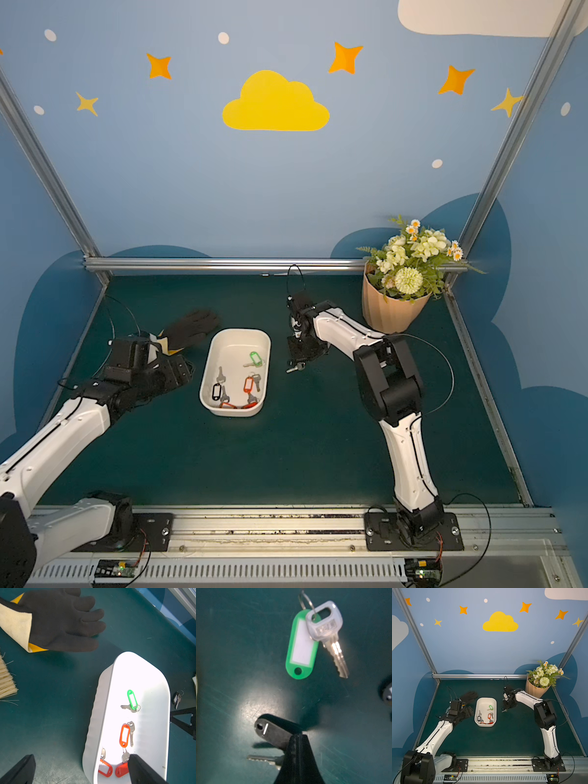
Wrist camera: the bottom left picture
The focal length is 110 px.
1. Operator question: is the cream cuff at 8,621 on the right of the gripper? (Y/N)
N
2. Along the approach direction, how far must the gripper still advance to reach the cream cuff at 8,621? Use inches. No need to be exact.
Close to 5in.
